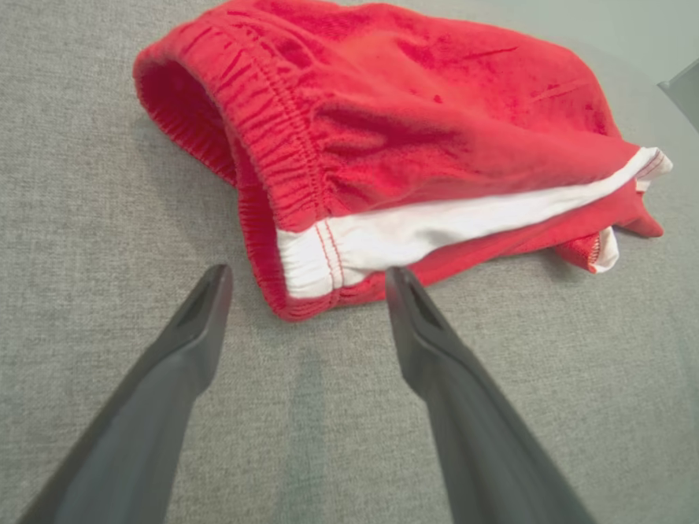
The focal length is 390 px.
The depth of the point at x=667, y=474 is 20.5 centimetres.
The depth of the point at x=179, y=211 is 13.4 centimetres.
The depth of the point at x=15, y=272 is 10.2 centimetres.
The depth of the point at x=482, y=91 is 18.2 centimetres.
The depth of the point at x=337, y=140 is 10.4 centimetres.
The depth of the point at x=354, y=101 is 10.2 centimetres.
